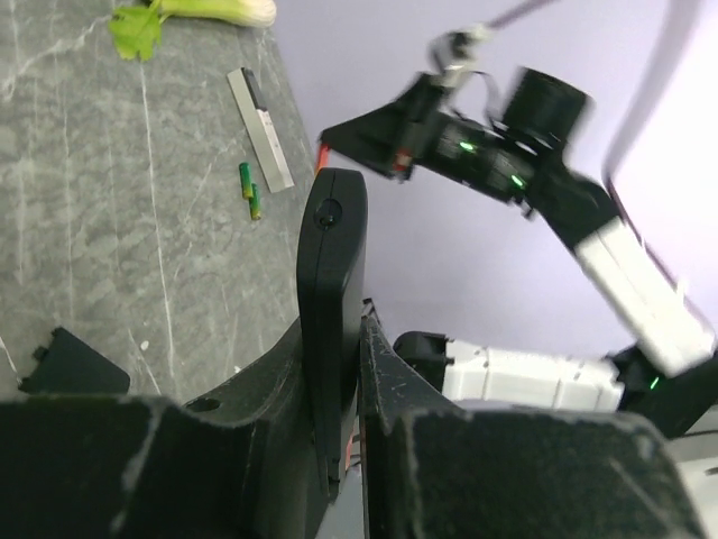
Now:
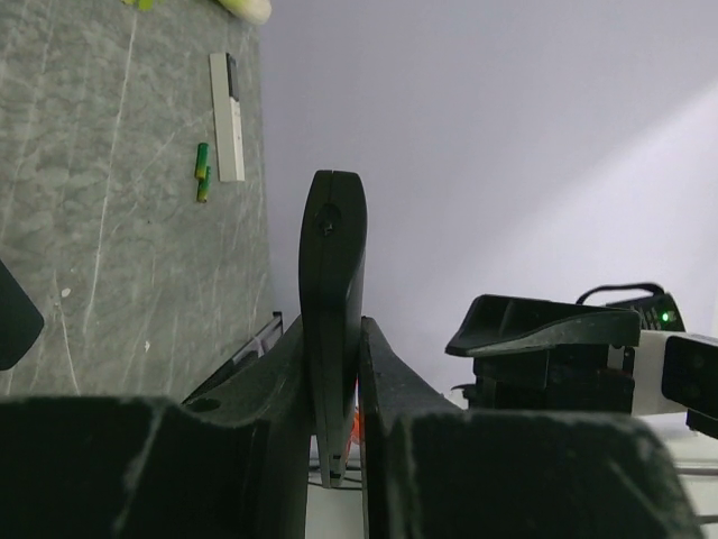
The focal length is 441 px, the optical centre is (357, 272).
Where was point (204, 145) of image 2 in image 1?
[244, 164]
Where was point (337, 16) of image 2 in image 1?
out of view
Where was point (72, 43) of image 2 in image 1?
[87, 117]
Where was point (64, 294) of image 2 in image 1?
[144, 347]
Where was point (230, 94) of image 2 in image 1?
[256, 107]
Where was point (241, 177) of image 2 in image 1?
[290, 183]
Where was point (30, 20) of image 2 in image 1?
[44, 112]
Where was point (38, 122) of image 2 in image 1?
[76, 202]
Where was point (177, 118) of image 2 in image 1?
[210, 148]
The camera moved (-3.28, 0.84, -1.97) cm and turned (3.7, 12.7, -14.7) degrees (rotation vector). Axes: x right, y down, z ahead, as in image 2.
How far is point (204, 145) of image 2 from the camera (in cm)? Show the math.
Match in image 1: (244, 164)
Lens distortion: small
Corrected for the turn = (244, 164) rotated by (-3.7, -12.7, 14.7) degrees = (166, 147)
Parallax in x = 166 - 204 = -38 px
Pixels from centre = 166 - 357 = -191 px
Depth = (focal length × move right - pixels from centre × move ahead) / parallax = (441 × (-3.28) - (-191) × (-1.97)) / (-38) = (-1446.48 - 376.27) / (-38) = -1822.75 / (-38) = 48.0 cm
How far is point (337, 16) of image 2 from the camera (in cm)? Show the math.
Match in image 1: out of view, so can't triangulate
Depth ≈ 77.0 cm
